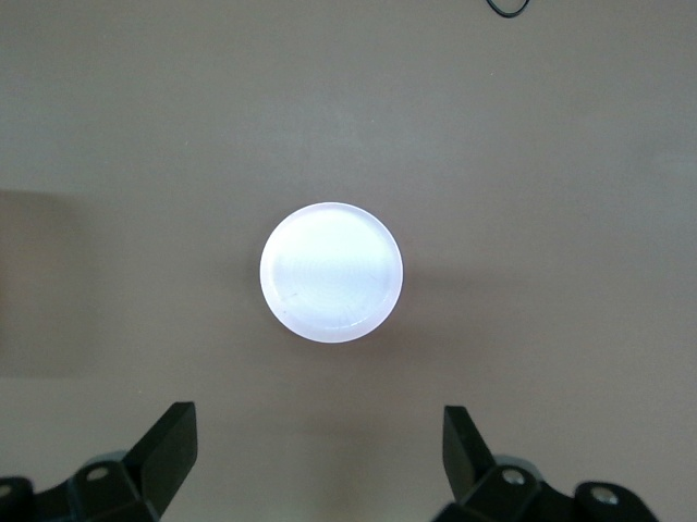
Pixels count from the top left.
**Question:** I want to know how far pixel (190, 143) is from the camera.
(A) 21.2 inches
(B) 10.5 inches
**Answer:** (A) 21.2 inches

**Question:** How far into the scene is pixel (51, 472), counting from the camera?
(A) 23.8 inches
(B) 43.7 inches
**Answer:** (A) 23.8 inches

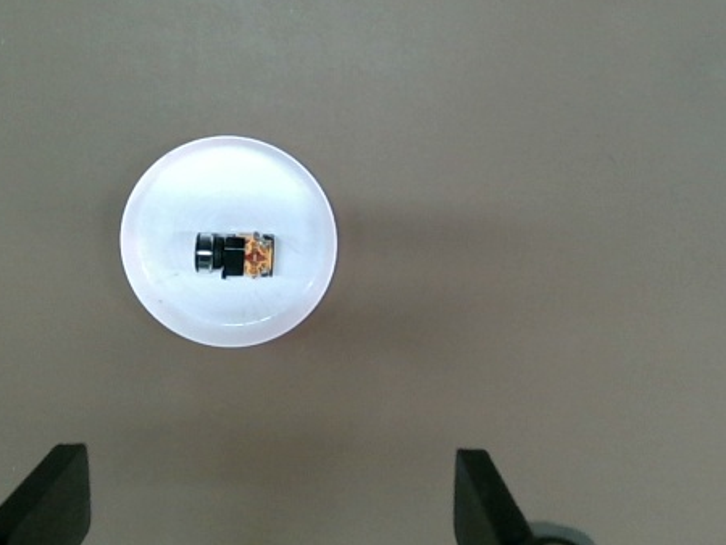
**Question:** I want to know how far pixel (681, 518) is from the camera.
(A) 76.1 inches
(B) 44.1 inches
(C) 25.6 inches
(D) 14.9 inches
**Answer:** (C) 25.6 inches

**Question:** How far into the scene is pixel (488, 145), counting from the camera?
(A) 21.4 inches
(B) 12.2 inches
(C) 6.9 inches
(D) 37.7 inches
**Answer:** (A) 21.4 inches

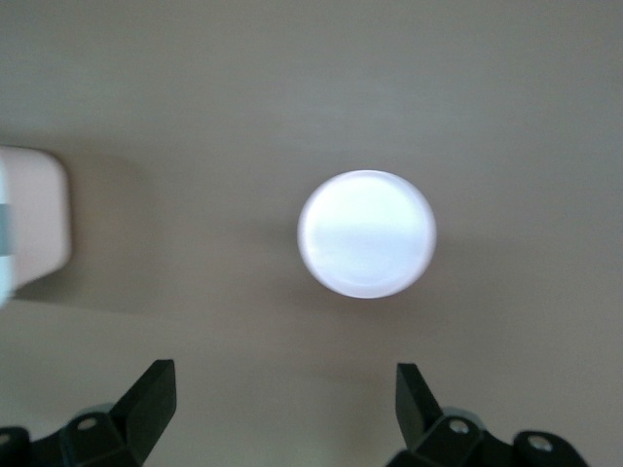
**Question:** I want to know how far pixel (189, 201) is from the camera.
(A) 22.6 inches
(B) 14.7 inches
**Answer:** (A) 22.6 inches

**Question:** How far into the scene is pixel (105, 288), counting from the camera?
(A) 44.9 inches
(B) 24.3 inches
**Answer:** (B) 24.3 inches

